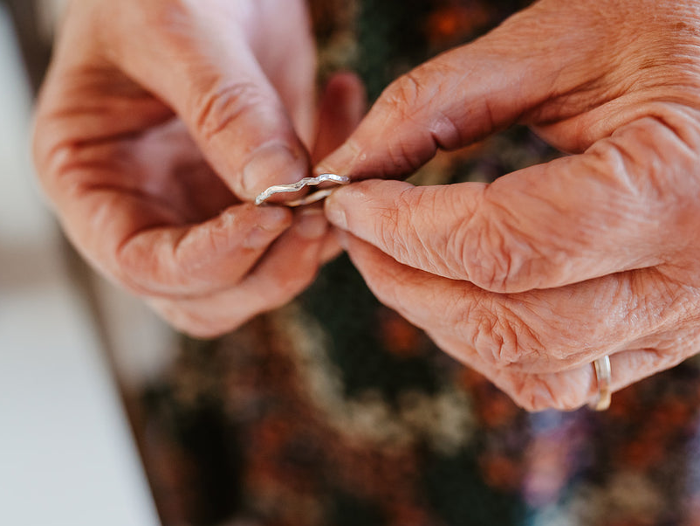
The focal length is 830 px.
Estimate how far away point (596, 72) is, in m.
0.151
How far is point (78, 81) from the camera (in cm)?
20.2
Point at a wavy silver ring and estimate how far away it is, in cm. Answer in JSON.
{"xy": [302, 184], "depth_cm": 16.4}
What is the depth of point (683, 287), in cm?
14.1
